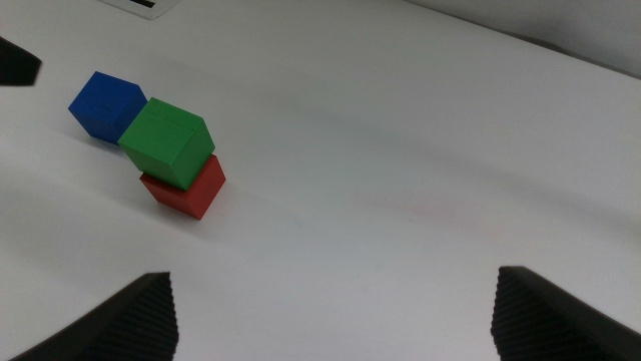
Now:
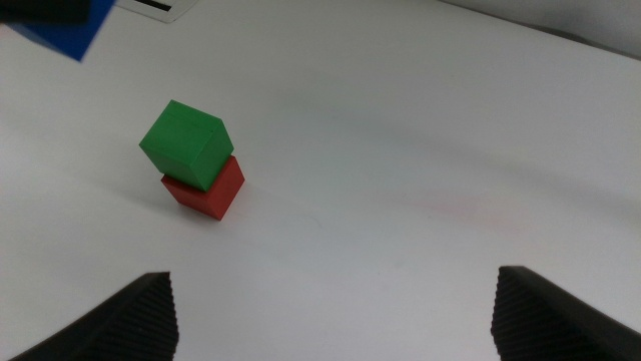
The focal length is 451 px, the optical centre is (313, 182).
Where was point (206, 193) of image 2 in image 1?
[186, 192]
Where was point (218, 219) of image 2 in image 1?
[198, 218]
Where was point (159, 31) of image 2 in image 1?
[141, 27]
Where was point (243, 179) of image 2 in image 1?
[224, 179]
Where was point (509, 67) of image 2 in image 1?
[489, 74]
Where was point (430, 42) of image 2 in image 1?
[413, 47]
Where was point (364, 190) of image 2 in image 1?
[345, 192]
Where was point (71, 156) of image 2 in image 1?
[47, 152]
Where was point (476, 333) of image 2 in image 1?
[453, 335]
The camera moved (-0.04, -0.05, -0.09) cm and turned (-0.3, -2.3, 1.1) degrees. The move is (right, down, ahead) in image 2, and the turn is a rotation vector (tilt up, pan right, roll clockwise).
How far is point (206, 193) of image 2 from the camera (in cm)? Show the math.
Same point in image 1: (186, 192)
Lens distortion: small
With the camera's turn undone = (186, 192) rotated by (0.3, 2.3, -1.1) degrees = (206, 192)
Parallax in y = 192 - 193 = -1 px, too small to triangulate
Estimated depth: about 41.4 cm
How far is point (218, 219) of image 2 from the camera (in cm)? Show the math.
Same point in image 1: (198, 218)
Lens distortion: small
With the camera's turn undone = (198, 218) rotated by (0.3, 2.3, -1.1) degrees = (218, 217)
Parallax in y = 217 - 219 = -2 px, too small to triangulate
Estimated depth: about 44.0 cm
